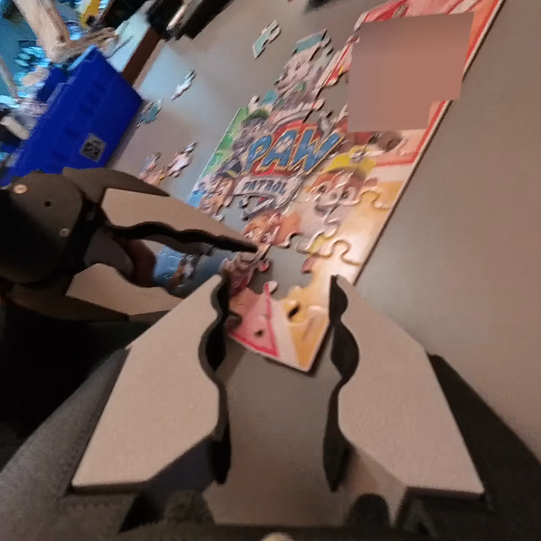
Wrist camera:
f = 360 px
Guess how far point (293, 156) is from the lens. Answer in centimeters.
27.3 centimetres
What's the depth to point (175, 165) in centimeters?
43.4 centimetres
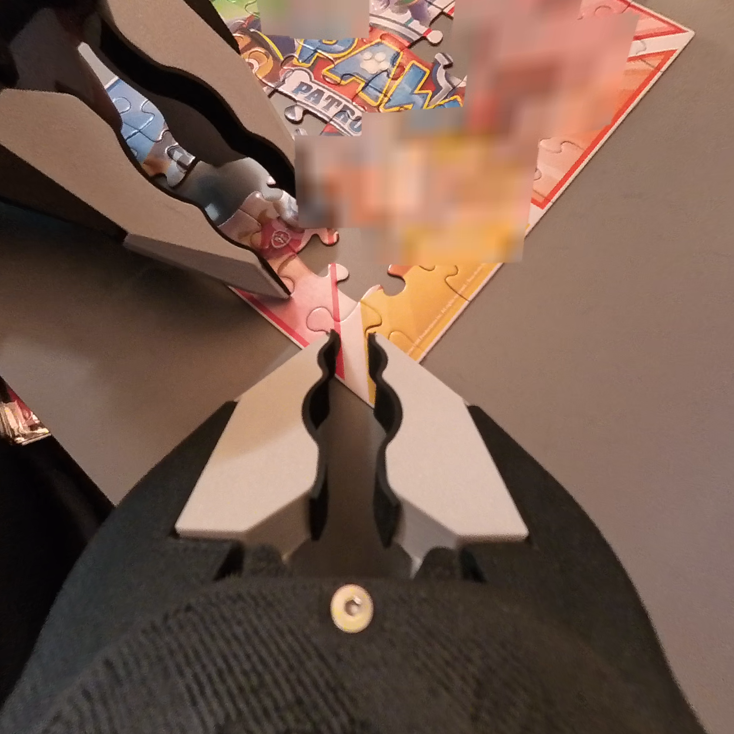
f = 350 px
Guess how far point (293, 117) is from the lens. Answer in centimeters.
18.5 centimetres
What's the depth to point (126, 459) in centimeters?
14.7 centimetres
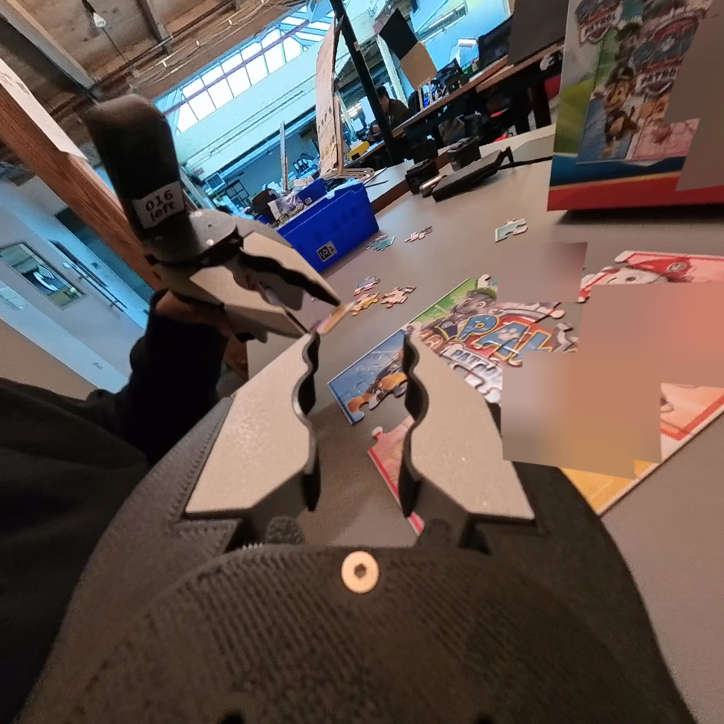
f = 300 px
Guess how far point (719, 230) is from the lens. Answer in centimeters.
21.6 centimetres
What's the depth to point (76, 197) in centimeters?
147.8 centimetres
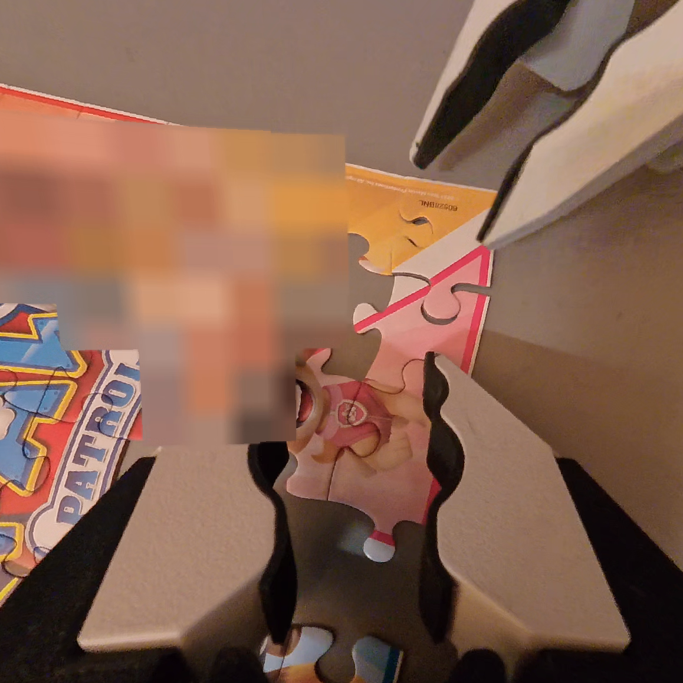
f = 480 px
Guess how far point (371, 170) is from the lens. Answer in centimeters.
18.4 centimetres
What's the depth to point (569, 89) in centimeters?
19.0 centimetres
